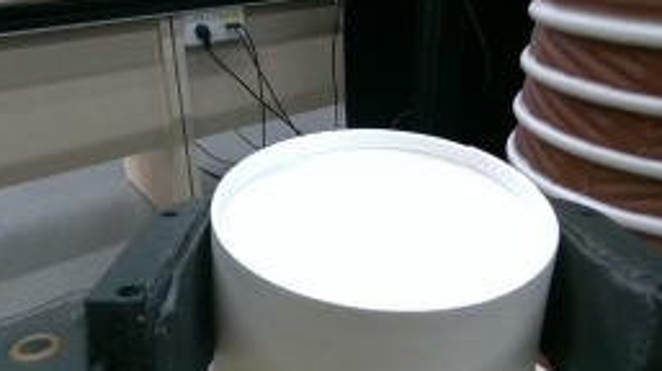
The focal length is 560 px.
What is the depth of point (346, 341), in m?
0.074
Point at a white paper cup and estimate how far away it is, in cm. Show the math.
Position in the image: (385, 233)
Edges: (217, 316), (542, 316)
Span in pixels = 542 − 217 = 325 px
Actual span ≈ 4.9 cm
Distance = focal length × actual span ÷ span in pixels = 560 × 4.9 ÷ 325 = 8.4 cm
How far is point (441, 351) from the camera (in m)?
0.074
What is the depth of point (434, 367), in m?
0.075
